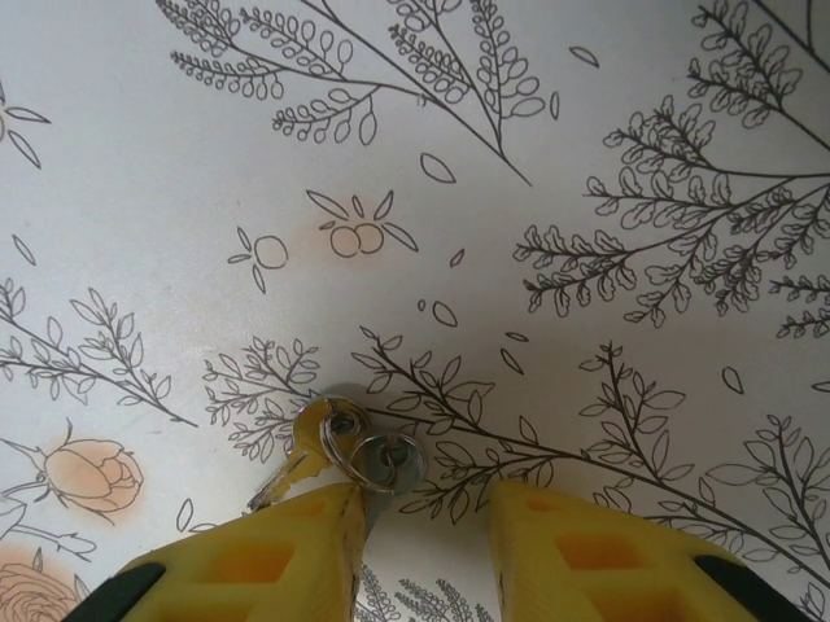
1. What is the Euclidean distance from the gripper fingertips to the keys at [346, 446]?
~0.018 meters
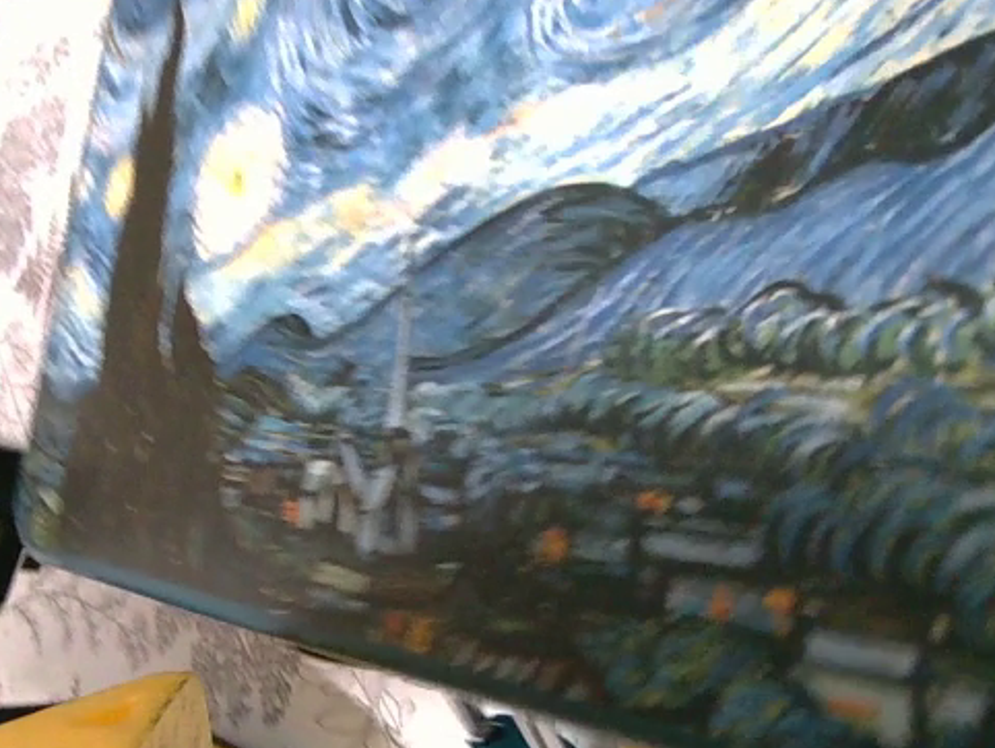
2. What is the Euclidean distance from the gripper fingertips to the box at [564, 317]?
~0.049 meters
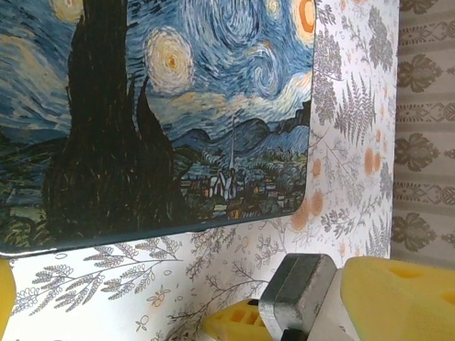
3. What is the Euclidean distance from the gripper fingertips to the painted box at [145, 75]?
~0.062 meters
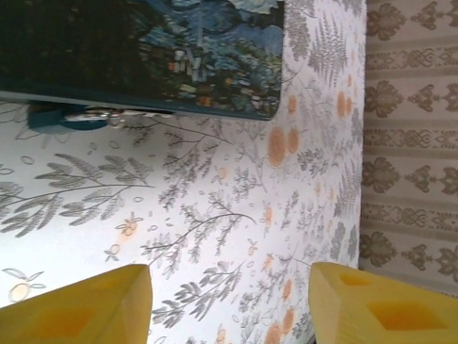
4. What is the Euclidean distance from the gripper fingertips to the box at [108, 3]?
~0.082 meters
